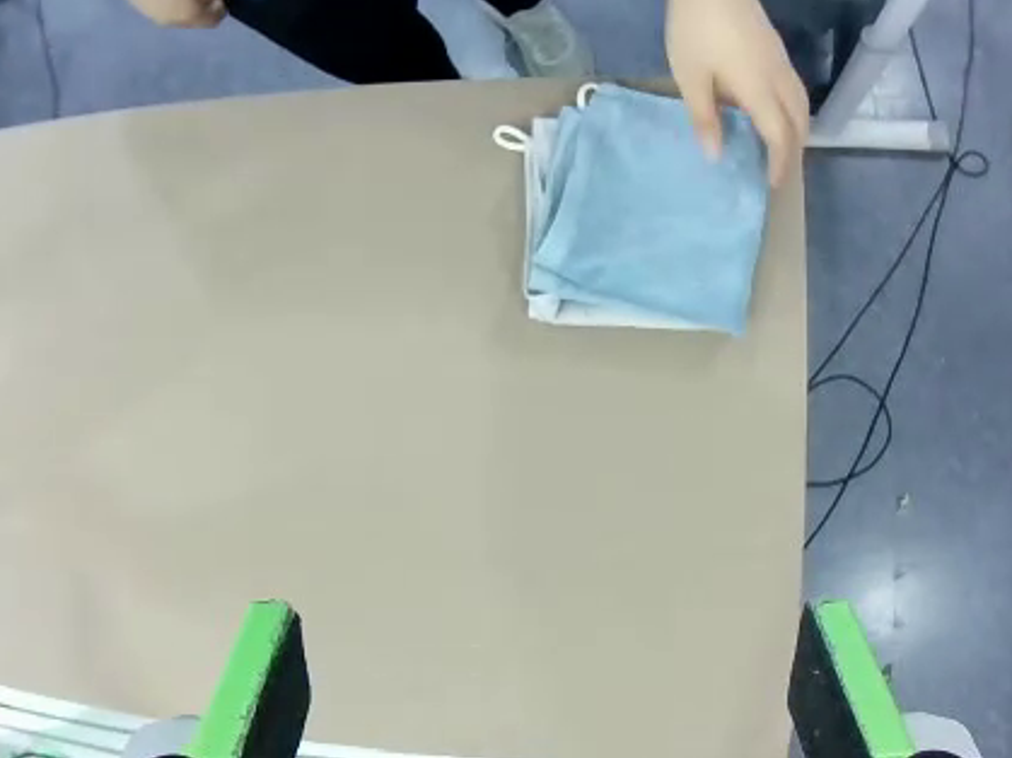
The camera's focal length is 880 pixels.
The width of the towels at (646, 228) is 20.2 cm.
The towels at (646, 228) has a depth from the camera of 69.9 cm.
